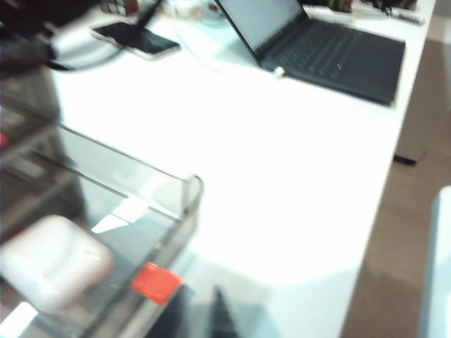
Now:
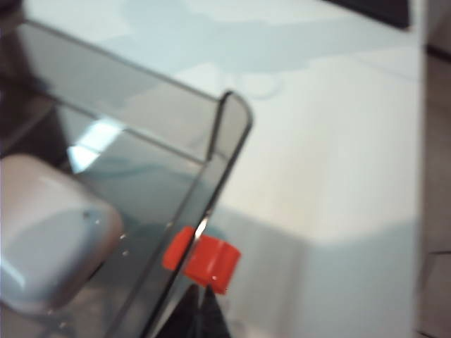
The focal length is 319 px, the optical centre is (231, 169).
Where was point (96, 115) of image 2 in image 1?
[106, 186]
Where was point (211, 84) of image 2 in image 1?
[197, 161]
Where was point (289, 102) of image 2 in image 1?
[259, 172]
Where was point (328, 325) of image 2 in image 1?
out of view
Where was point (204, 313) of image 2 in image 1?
on the gripper
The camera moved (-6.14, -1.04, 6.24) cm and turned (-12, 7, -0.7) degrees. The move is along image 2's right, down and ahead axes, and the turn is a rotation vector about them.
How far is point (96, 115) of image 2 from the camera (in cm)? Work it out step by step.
In image 1: (106, 186)
Lens distortion: small
With the camera's turn undone = (106, 186) rotated by (12, -7, 0.7) degrees = (57, 116)
Disparity in x = 57 - 96 = -39 px
Pixels from centre = 57 - 231 = -174 px
Depth = (focal length * move right - pixels from centre * move ahead) / disparity = (319 * (-6.14) - (-174) * 6.24) / (-39) = (-1958.66 - (-1085.76)) / (-39) = -872.9 / (-39) = 22.4 cm
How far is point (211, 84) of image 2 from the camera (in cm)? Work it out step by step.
In image 1: (197, 161)
Lens distortion: small
With the camera's turn undone = (197, 161) rotated by (12, -7, 0.7) degrees = (156, 91)
Disparity in x = 156 - 211 = -55 px
Pixels from centre = 156 - 231 = -75 px
Depth = (focal length * move right - pixels from centre * move ahead) / disparity = (319 * (-6.14) - (-75) * 6.24) / (-55) = (-1958.66 - (-468)) / (-55) = -1490.66 / (-55) = 27.1 cm
